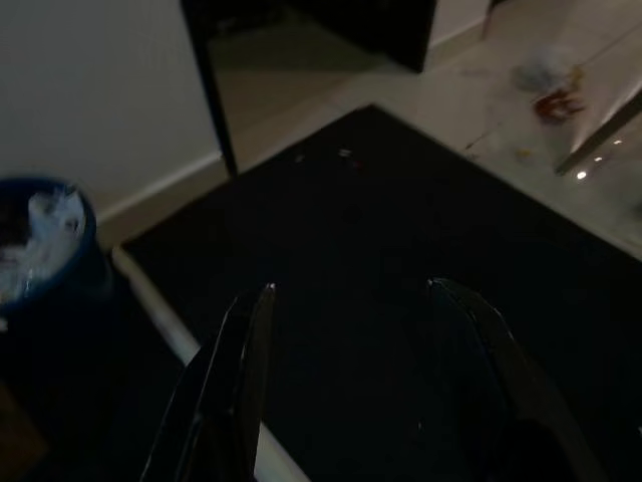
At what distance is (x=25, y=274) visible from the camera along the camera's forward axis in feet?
2.086

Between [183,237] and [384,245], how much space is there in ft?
1.523

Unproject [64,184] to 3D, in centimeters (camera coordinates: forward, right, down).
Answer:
(69.9, -44.2, -8.9)

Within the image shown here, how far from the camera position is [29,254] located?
65.8 cm

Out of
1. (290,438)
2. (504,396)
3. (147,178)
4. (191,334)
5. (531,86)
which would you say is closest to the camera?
(504,396)

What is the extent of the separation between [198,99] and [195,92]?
0.017m

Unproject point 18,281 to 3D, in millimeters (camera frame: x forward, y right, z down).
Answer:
(629, -468, 70)

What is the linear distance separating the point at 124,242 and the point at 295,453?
599 mm

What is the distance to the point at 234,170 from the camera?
106.9 cm

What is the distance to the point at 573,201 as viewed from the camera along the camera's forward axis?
39.27 inches

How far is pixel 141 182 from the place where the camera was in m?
0.922

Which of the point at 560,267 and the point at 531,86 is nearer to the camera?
the point at 560,267

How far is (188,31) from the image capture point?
0.808 metres

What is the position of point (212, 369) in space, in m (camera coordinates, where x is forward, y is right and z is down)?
(0.073, -0.020, 0.024)

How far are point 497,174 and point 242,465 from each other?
3.642ft

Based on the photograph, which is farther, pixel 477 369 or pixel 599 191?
pixel 599 191

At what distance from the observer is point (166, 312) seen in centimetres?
83.5

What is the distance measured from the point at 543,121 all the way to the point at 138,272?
3.824 ft

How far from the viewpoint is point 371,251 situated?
909 mm

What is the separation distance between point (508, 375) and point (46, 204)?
79.1 cm

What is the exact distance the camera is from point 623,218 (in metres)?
0.962

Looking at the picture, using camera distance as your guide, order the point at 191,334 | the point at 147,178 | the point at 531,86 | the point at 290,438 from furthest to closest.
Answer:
the point at 531,86 → the point at 147,178 → the point at 191,334 → the point at 290,438
